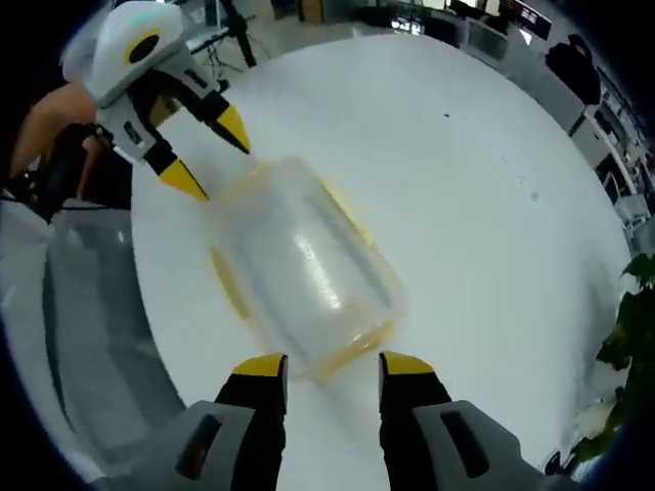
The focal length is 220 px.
the container width (real) (centimeters) = 17
